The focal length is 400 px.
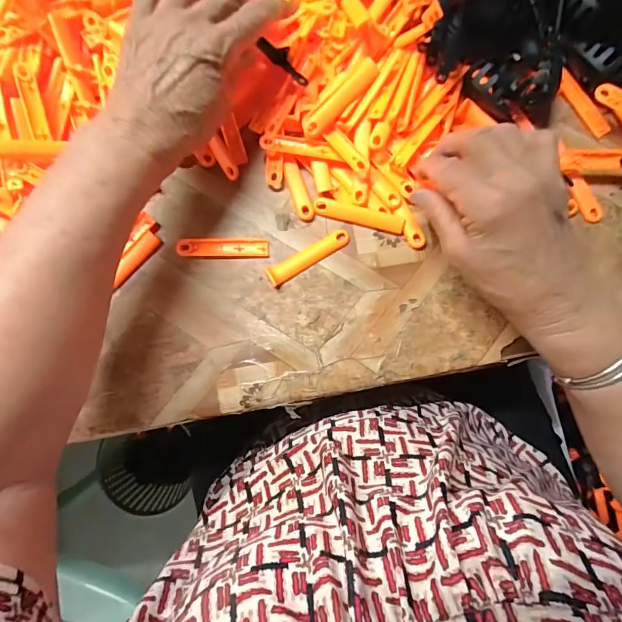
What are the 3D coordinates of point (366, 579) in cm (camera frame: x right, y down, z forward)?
(2.7, 13.0, 19.5)

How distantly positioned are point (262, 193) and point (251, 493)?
0.803 ft

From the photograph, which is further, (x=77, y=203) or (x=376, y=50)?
(x=376, y=50)

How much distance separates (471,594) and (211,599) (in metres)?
0.12

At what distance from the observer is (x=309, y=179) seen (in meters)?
0.34

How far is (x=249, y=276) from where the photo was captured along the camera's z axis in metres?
0.34

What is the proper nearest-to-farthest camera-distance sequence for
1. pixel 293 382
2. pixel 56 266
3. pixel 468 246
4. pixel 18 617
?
pixel 18 617 < pixel 56 266 < pixel 468 246 < pixel 293 382

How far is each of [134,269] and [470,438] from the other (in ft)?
1.05

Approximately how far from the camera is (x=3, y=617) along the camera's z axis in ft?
0.53

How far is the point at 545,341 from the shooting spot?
0.880 ft

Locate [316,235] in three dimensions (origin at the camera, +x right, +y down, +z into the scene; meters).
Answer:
(0.004, -0.064, 0.340)

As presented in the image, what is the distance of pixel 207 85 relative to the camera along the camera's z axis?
266mm

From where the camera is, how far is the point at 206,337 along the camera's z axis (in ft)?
1.08

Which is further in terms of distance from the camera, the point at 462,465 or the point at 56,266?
the point at 462,465

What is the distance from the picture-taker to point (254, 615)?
181mm

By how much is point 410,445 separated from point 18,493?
0.809ft

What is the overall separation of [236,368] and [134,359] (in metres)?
0.08

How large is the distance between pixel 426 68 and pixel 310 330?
0.768ft

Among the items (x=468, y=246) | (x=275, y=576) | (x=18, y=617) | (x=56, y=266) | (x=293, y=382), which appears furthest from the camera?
(x=293, y=382)

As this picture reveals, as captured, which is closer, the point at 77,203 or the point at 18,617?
the point at 18,617

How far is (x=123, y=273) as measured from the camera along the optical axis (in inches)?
13.15

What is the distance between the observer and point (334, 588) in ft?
0.62

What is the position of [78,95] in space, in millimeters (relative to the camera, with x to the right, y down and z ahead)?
(-194, -180, 335)
